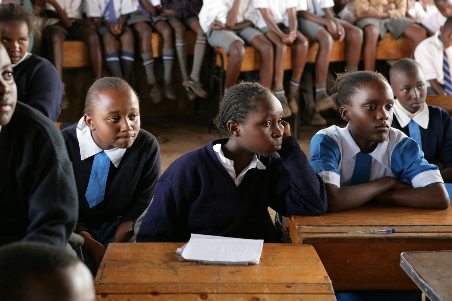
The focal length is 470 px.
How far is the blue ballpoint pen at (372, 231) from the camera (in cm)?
138.7
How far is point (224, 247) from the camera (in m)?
1.233
